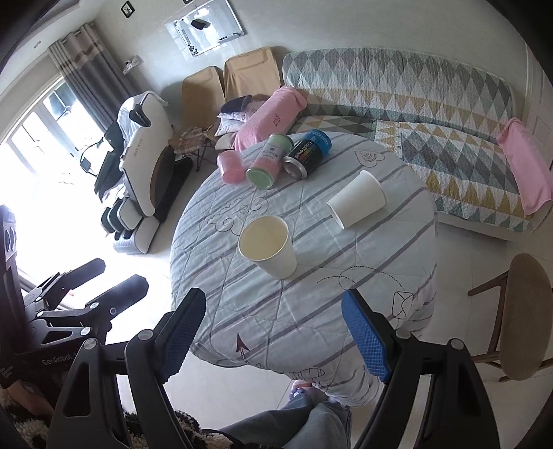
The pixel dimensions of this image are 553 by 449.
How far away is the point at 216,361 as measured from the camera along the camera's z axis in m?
0.42

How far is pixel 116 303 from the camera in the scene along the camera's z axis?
11.0 cm

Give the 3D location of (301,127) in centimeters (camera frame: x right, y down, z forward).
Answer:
(18.2, -68.2, 120.4)

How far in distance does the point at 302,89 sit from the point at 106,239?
2.56 metres

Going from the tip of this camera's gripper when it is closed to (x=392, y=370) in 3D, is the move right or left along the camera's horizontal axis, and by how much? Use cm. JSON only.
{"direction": "right", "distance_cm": 4.5}

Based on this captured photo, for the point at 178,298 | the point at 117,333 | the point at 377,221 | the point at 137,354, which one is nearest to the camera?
the point at 137,354

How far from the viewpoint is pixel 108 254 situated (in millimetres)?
1852

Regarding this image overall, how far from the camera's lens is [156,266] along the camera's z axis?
5.015ft

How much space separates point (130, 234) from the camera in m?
1.56

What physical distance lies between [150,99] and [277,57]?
1.25 meters

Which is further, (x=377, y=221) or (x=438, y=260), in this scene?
(x=438, y=260)

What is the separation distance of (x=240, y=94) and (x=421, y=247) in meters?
1.78

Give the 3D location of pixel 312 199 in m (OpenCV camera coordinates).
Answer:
(0.080, -0.075, 0.415)

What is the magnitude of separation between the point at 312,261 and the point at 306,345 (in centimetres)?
13.5

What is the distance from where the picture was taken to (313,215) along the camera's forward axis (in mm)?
393

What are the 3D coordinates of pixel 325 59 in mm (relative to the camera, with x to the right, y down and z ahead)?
(330, -1109, 963)

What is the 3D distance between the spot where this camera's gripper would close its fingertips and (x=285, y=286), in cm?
21.3

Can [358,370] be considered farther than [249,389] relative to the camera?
No

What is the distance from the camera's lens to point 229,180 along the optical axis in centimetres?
50.6

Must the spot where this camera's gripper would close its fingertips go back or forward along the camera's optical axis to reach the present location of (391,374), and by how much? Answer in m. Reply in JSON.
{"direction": "back", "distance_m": 0.070}

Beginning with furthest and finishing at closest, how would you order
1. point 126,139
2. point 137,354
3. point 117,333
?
1. point 126,139
2. point 117,333
3. point 137,354

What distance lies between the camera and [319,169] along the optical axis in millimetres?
452

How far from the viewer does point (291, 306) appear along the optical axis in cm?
31.3

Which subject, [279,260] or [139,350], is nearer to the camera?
[139,350]

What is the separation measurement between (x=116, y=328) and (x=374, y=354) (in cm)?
197.4

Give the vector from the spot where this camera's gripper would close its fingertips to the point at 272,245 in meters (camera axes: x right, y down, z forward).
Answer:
(-0.001, -0.025, 0.156)

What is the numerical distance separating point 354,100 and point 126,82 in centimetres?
262.8
